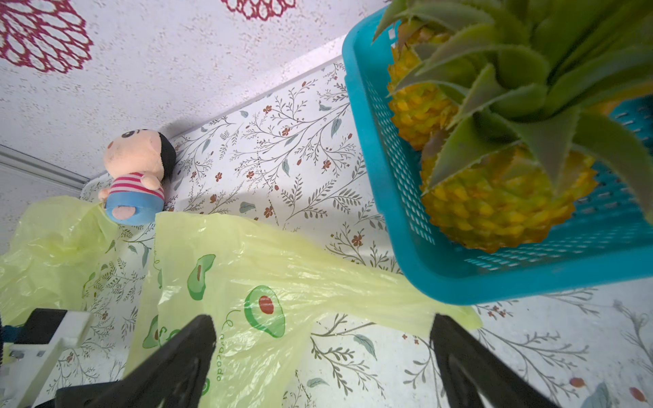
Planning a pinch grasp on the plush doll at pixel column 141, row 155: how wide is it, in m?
~0.103 meters.
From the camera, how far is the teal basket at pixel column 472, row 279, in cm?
~13.0 centimeters.
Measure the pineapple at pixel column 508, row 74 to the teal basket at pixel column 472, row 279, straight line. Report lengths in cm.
~9.8 centimeters.
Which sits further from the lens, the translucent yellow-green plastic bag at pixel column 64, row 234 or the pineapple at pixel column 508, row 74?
The translucent yellow-green plastic bag.
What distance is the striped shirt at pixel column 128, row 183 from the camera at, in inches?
~15.4 inches.
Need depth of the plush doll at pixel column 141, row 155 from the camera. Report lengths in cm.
~40.4 centimeters.
